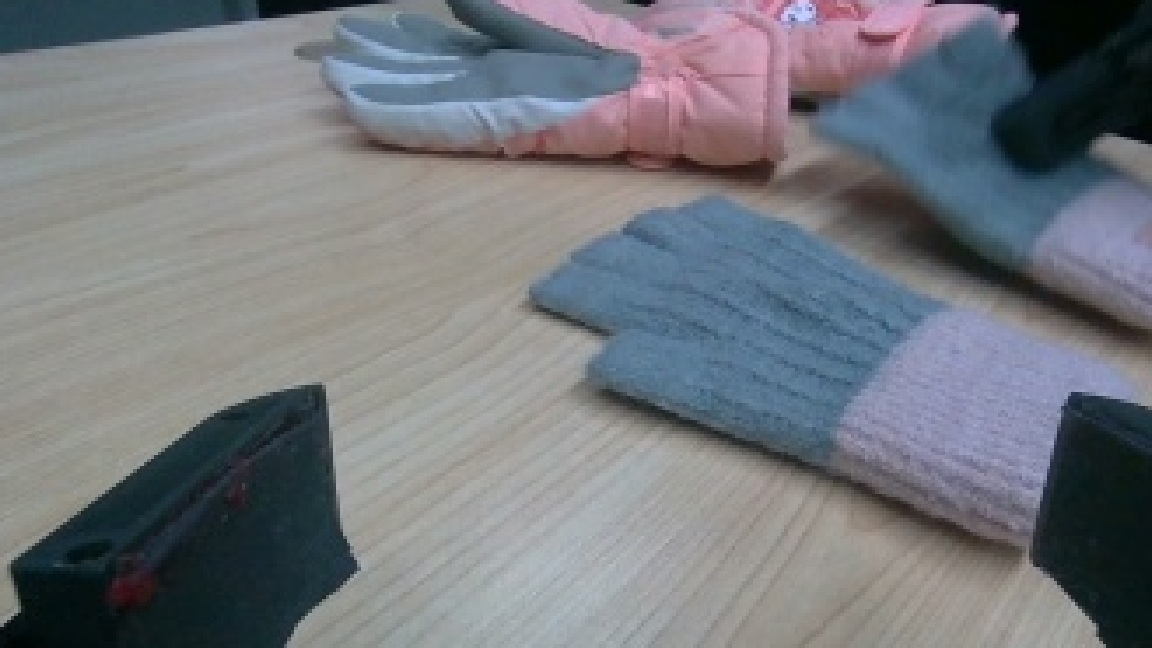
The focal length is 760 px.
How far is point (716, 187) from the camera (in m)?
0.32
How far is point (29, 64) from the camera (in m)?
0.38
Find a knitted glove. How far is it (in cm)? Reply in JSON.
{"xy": [1076, 229], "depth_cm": 25.6}
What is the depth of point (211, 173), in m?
0.29
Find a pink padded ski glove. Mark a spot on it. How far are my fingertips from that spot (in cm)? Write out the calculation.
Where the fingertips would meet: at (681, 447), depth ≈ 11.4 cm
Pink padded ski glove: at (561, 85), depth ≈ 31.4 cm
Forward = object depth − fingertip depth = 31.4 − 11.4 = 20.0 cm
Right of the fingertips ≈ -3.2 cm
Down from the fingertips ≈ -13.6 cm
Total distance = √(forward² + right² + down²) = √(20.0² + (-3.2)² + (-13.6)²) = 24.4 cm
